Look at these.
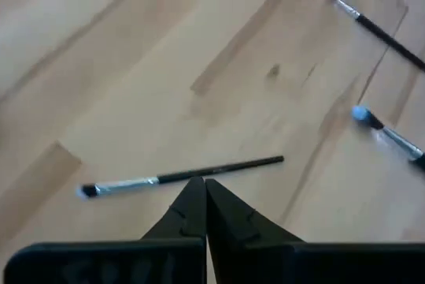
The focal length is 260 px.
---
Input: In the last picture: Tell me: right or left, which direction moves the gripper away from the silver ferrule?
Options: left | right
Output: right
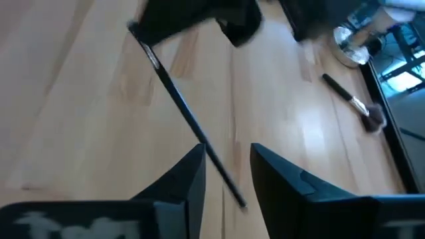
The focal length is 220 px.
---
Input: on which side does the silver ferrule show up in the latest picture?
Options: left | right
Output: right
